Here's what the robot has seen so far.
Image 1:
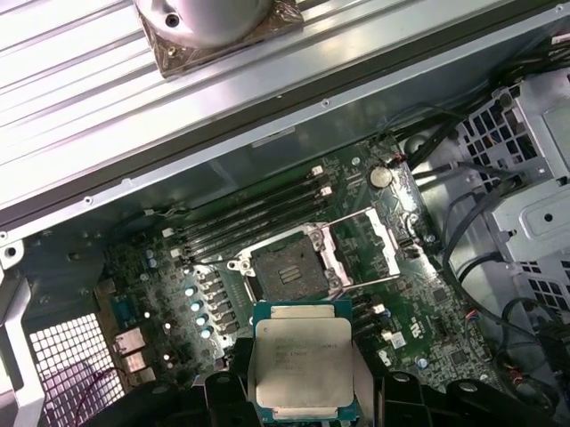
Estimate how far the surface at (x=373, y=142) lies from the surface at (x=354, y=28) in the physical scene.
About 13.4 cm, straight-line.
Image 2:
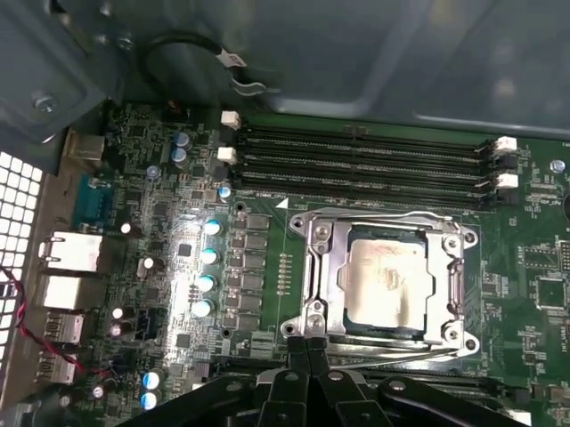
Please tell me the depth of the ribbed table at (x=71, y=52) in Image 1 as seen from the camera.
About 37.8 cm from the camera.
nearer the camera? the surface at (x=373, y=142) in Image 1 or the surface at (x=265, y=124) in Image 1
the surface at (x=265, y=124) in Image 1
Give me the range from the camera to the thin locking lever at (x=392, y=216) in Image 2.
Its depth is about 19.1 cm.
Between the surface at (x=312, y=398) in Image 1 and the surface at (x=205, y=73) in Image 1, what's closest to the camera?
the surface at (x=312, y=398) in Image 1
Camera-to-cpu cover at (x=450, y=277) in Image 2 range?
Depth: 18.2 cm.
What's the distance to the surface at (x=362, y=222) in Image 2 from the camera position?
Looks like 18.8 cm.
